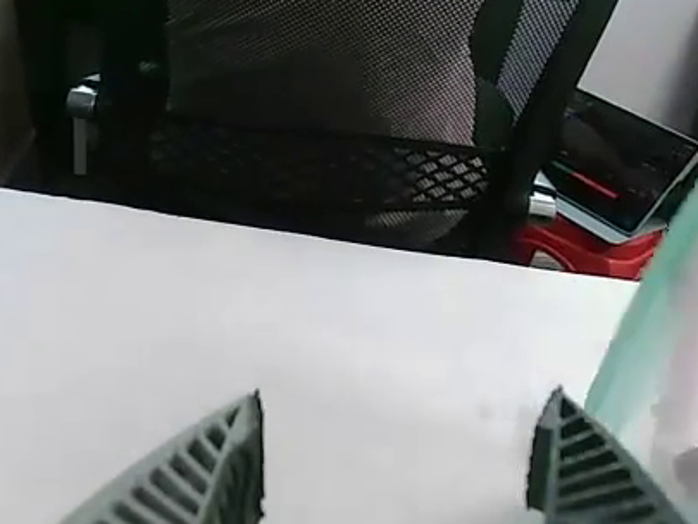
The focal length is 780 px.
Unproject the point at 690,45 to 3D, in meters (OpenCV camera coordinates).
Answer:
(0.889, -0.565, 2.089)

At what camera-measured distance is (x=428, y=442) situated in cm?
34.8

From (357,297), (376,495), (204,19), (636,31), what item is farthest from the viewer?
(636,31)

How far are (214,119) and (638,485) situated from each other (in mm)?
652

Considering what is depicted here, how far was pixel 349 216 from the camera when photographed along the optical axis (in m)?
0.761

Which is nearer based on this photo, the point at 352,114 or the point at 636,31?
the point at 352,114

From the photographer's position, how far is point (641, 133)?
1.282m

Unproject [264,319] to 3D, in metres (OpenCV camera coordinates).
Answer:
(-0.044, 0.030, 0.402)

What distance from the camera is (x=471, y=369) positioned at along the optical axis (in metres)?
0.398

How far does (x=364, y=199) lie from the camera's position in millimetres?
753

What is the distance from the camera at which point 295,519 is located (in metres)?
0.297

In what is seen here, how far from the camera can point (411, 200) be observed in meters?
0.756

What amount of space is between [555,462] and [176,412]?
251 mm

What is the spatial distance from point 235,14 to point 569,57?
280 mm

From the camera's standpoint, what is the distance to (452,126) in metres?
0.722

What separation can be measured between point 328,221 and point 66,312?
1.340 feet

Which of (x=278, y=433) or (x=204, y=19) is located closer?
(x=278, y=433)

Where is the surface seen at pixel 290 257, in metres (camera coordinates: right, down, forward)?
(-0.035, -0.003, 0.457)

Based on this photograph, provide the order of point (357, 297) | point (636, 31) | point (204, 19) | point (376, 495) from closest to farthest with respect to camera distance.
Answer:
point (376, 495) < point (357, 297) < point (204, 19) < point (636, 31)

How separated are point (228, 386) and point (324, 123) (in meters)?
0.404

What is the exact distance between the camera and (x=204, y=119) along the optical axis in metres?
0.714

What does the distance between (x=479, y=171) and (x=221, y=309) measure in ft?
1.325

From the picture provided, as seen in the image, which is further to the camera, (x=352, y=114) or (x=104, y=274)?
(x=352, y=114)
